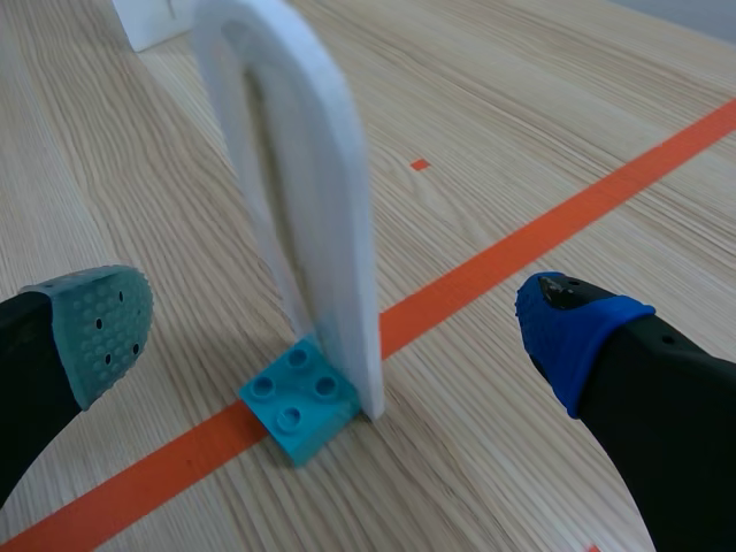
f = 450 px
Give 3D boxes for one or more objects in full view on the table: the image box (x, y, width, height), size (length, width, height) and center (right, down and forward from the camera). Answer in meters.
teal toy block: [239, 339, 121, 127], [0.034, 0.032, 0.019], [-0.025, 0.049, 0.172] m

